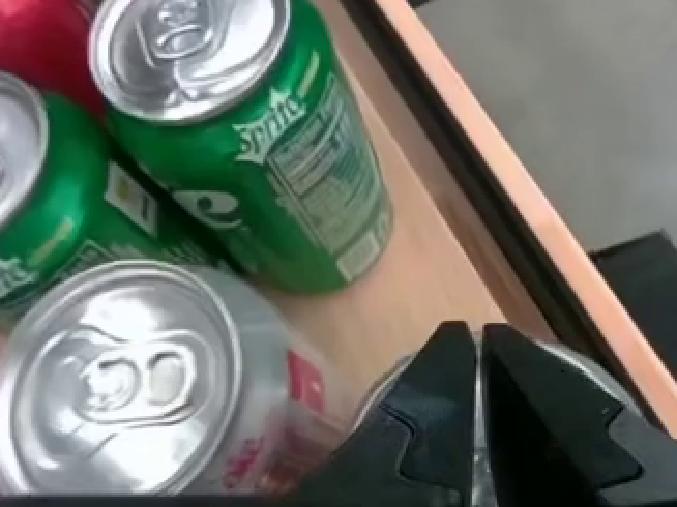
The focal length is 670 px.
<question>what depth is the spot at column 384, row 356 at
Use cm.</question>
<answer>approximately 25.3 cm</answer>
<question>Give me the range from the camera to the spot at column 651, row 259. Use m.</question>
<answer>approximately 0.732 m</answer>
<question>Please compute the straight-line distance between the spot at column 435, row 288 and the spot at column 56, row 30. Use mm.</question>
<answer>approximately 154 mm</answer>
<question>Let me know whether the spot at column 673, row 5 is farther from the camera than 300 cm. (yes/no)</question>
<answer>no</answer>
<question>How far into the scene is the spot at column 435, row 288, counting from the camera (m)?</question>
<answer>approximately 0.258 m</answer>
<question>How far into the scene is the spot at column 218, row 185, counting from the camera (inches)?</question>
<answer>approximately 7.0 in</answer>
